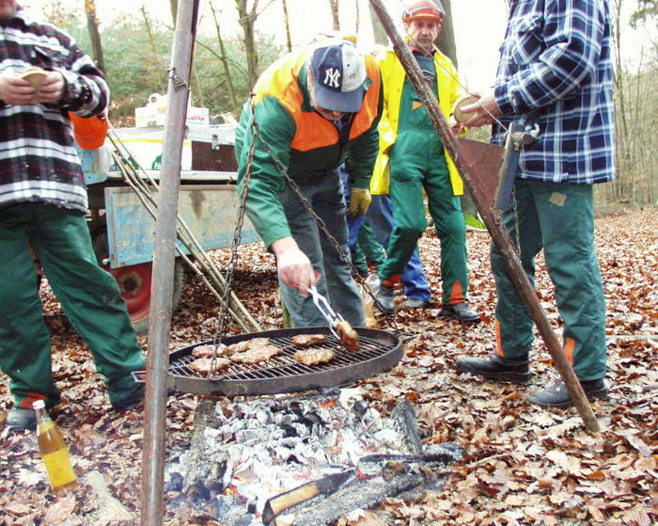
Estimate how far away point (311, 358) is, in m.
2.471
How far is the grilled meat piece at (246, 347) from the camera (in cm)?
276.0
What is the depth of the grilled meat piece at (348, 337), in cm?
254.5
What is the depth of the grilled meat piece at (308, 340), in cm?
274.9
